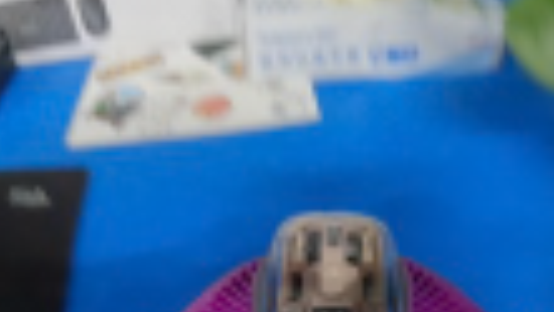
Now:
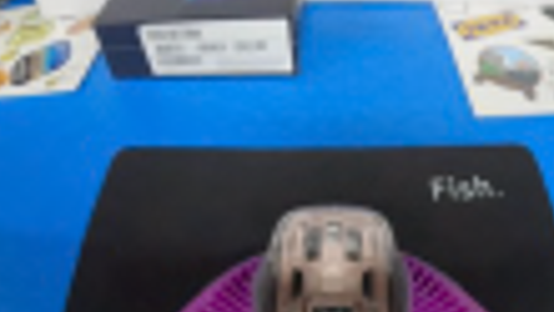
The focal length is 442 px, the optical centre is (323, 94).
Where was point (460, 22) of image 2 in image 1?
[106, 68]
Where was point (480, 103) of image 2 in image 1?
[77, 136]
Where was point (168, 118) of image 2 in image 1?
out of view
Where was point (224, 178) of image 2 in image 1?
out of view
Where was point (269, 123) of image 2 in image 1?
out of view
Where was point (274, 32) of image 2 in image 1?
out of view
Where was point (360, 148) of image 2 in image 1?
out of view
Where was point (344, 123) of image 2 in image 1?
out of view
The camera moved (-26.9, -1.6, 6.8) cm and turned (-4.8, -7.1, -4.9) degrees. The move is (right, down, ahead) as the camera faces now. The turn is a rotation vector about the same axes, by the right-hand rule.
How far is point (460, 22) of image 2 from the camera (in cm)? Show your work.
In image 1: (106, 68)
Lens distortion: too large to triangulate
Estimated depth ≈ 34.7 cm
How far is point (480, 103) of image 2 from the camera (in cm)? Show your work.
In image 1: (77, 136)
Lens distortion: too large to triangulate
Estimated depth ≈ 28.3 cm
